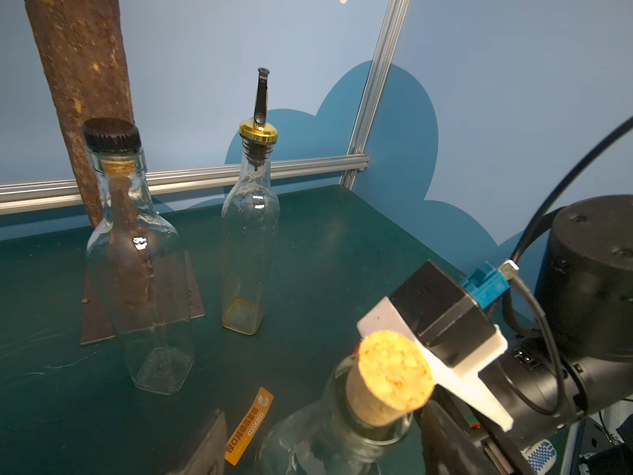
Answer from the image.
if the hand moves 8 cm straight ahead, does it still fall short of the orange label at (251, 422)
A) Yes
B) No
A) Yes
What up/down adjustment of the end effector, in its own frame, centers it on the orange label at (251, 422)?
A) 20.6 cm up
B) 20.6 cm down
B) 20.6 cm down
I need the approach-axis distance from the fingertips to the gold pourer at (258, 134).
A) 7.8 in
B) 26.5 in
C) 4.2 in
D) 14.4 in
A) 7.8 in
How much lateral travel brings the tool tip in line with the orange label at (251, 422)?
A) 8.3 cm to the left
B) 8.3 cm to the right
A) 8.3 cm to the left
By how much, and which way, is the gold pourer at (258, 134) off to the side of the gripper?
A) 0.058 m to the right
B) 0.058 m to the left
B) 0.058 m to the left
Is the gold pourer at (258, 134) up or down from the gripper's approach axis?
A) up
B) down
A) up
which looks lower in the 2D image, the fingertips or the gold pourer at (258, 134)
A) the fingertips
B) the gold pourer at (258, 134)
A) the fingertips
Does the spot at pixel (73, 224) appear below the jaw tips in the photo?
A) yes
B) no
B) no
